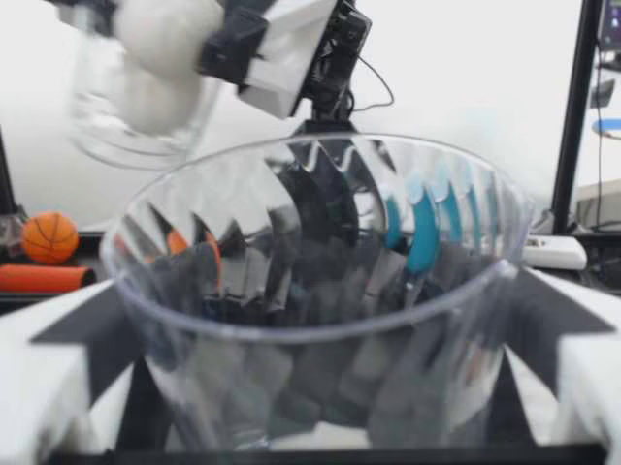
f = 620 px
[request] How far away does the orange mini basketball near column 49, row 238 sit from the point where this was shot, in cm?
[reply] around 76.8 cm
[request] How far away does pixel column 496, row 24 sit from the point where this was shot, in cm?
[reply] around 77.7 cm
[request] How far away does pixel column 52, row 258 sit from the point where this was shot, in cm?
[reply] around 77.3 cm
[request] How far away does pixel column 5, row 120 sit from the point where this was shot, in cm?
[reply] around 80.0 cm
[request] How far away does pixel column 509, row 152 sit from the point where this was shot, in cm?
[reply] around 85.2 cm
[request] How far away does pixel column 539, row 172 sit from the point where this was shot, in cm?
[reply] around 85.7 cm
